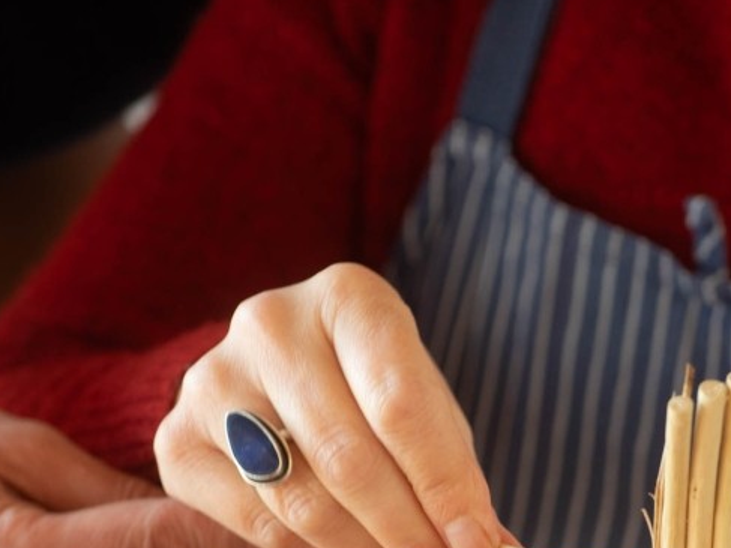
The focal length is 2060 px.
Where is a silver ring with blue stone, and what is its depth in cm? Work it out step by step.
Position in the image: (257, 448)
Endpoints: (228, 412), (282, 478)
Size in pixels = √((282 - 228)² + (478 - 412)²) = 85 px
True size ≈ 2.5 cm
Distance = focal length × true size / size in pixels = 2060 × 2.5 / 85 = 60.6 cm
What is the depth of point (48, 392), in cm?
74.9
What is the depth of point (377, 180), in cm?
82.4
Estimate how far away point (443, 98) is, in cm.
81.4
